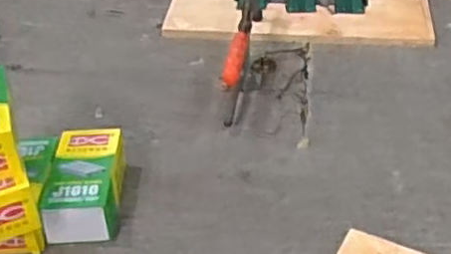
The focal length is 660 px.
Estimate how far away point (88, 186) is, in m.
0.663
